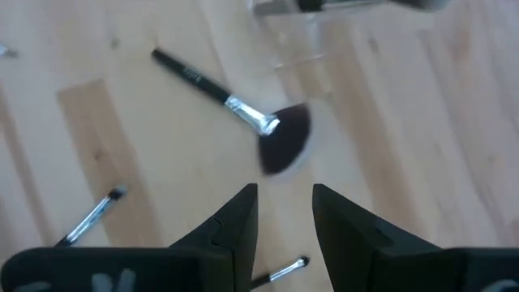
[INFO] the thin dark handle near 191,76 lateral offset relative to the gripper: 6.7 centimetres to the left
[INFO] left/right shift for the silver ferrule near 263,122: 0.8 centimetres to the left
[INFO] the silver ferrule near 263,122 depth value: 23.2 centimetres
[INFO] Cam-frame fingertip up/down to face the thin dark handle near 191,76: up
[INFO] Euclidean distance to the makeup brush near 281,128 from fingertips: 13.0 centimetres
